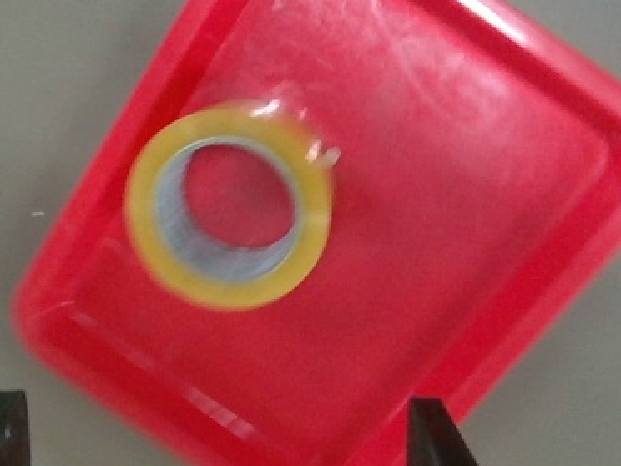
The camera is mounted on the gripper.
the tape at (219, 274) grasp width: 112 mm.
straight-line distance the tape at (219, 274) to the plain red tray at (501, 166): 172 mm.
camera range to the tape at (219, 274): 366 mm.
